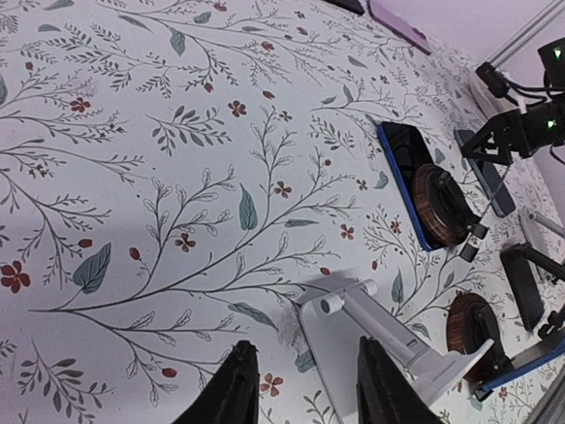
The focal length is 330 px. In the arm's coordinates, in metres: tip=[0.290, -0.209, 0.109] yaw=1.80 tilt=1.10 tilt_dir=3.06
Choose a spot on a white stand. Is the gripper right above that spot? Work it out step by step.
White stand: at (334, 343)
Where the gripper would land: (218, 359)
Gap right in the image ≈ 0.078 m
Gap up in the image ≈ 0.014 m
Image right, in the arm's axes = (cos(yaw), sin(yaw)) = (cos(1.80), sin(1.80)) = (-0.227, 0.974)
Image up, in the arm's axes = (-sin(yaw), cos(yaw)) = (-0.974, -0.227)
Move = gap right × image right + gap up × image up = 0.078 × (-0.227, 0.974) + 0.014 × (-0.974, -0.227) = (-0.031, 0.073) m
New position = tip + move = (0.290, -0.209) + (-0.031, 0.073) = (0.259, -0.136) m
Length of the move = √((-0.031)² + 0.073²) = 0.079 m
Lined up (within 0.02 m)? 0.079 ≥ 0.02, so no
